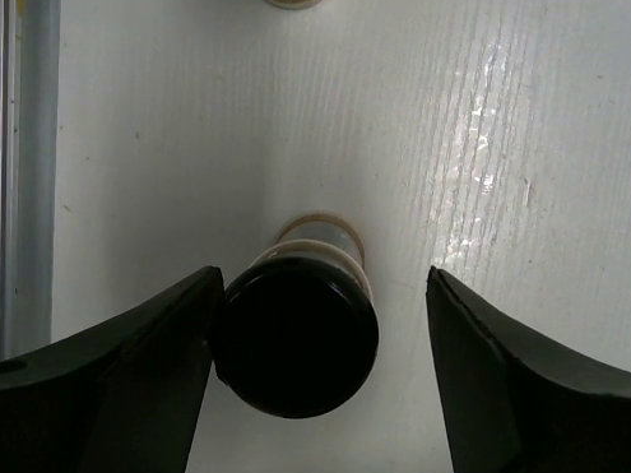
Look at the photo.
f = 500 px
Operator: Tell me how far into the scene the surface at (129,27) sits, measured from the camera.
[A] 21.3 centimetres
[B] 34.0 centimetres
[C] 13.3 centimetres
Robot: [A]
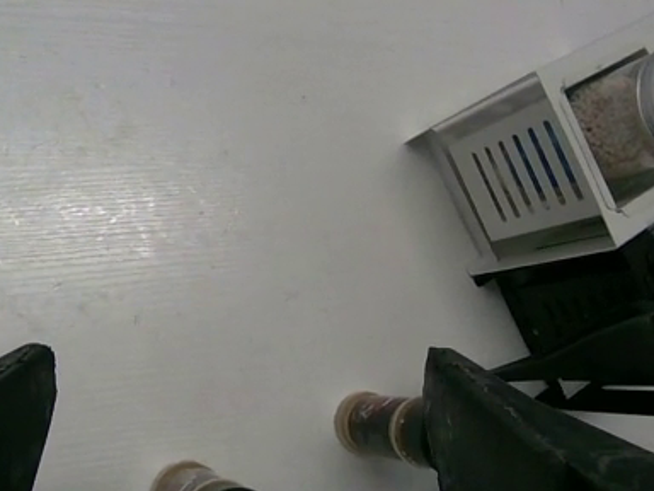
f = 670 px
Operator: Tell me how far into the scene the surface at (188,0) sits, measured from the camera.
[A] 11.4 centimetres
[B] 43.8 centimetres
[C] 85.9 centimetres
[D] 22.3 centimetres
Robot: [B]
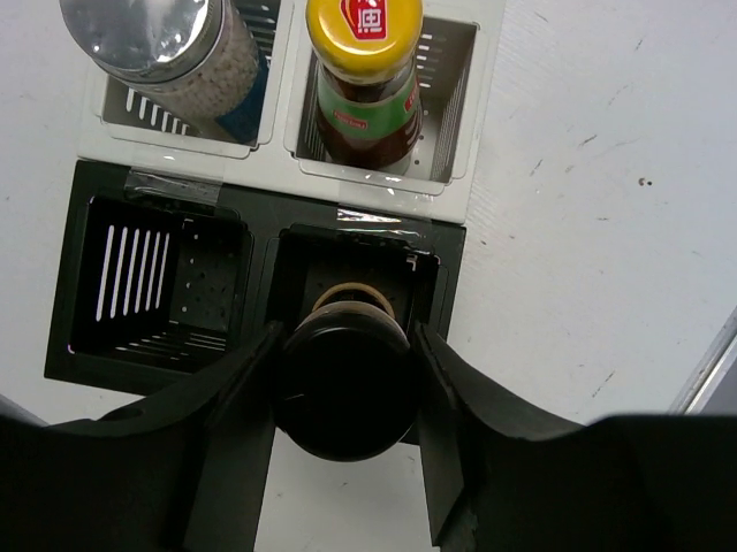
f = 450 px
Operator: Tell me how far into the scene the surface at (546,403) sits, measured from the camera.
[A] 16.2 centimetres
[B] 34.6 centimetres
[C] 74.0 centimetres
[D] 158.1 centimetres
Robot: [B]
